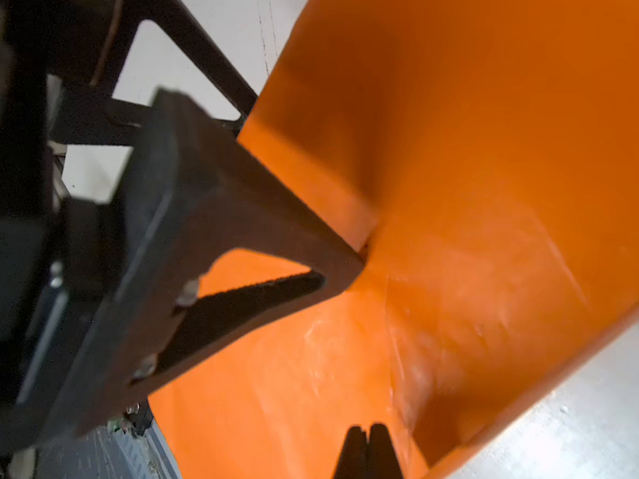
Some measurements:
Which of the surface at (372,37) or the surface at (578,195) is the shorter distance from the camera?

The surface at (578,195)

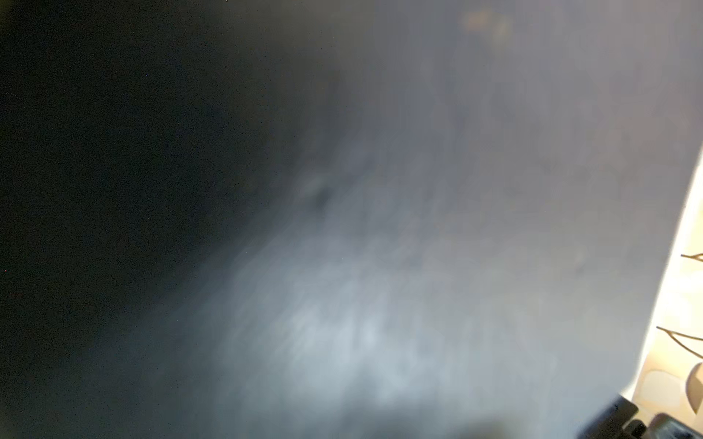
Which of the surface at (444,386) or the surface at (545,322) is the shorter distance from the camera?

The surface at (444,386)

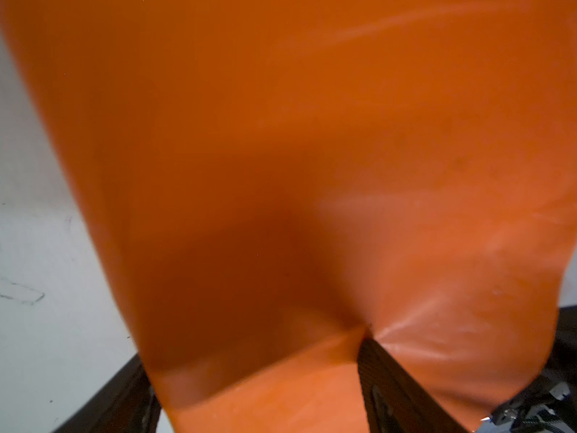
Which of the surface at (17,315) or the surface at (407,398) is the shorter distance from the camera?

The surface at (407,398)

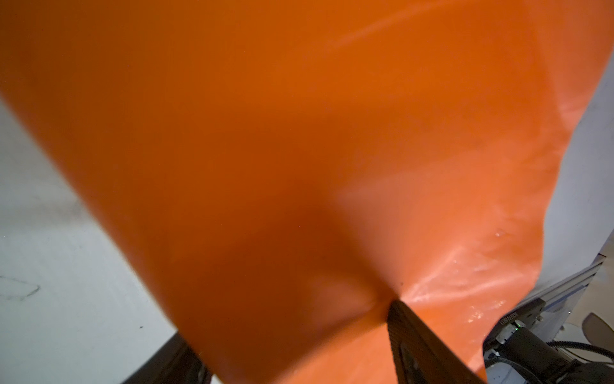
Which of the surface at (117,370) or the surface at (202,339) is the shorter distance from the camera?

The surface at (202,339)

